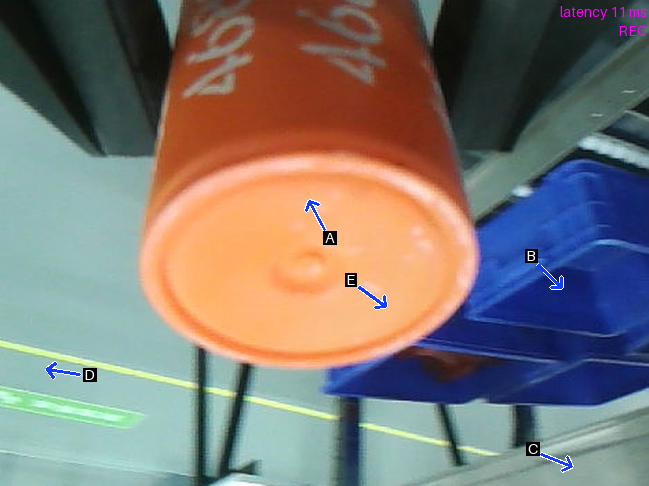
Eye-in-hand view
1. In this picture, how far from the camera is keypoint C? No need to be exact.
Roughly 3 ft
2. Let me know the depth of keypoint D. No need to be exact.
Roughly 9 ft
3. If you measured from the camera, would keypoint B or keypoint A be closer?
Keypoint A
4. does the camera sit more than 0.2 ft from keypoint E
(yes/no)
Yes
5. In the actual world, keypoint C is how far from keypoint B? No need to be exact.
Roughly 2 ft
